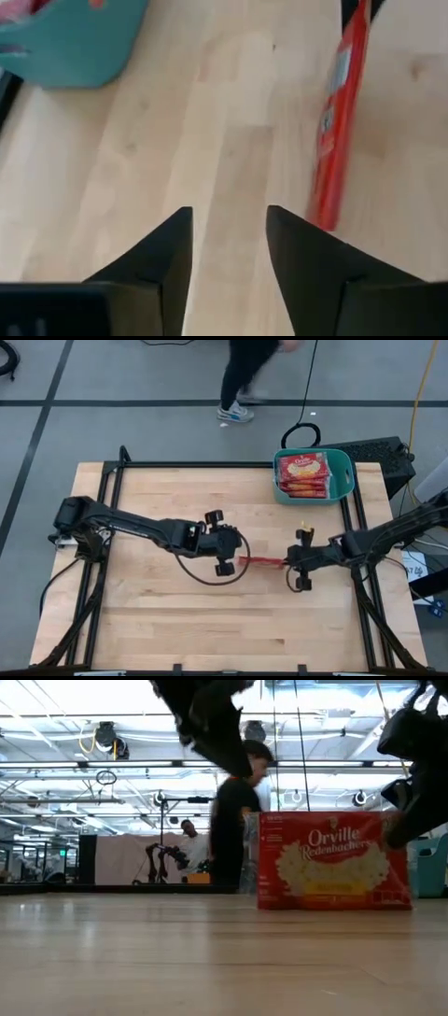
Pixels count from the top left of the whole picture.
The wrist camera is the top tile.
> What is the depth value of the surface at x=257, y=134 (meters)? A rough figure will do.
0.30 meters
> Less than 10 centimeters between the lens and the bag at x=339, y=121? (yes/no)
No
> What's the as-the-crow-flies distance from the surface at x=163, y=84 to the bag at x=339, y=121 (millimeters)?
224 millimeters
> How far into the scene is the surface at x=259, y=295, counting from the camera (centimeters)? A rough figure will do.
25 centimeters
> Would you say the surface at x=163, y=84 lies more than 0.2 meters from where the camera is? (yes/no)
Yes
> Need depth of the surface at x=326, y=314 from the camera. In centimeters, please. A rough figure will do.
7 centimeters
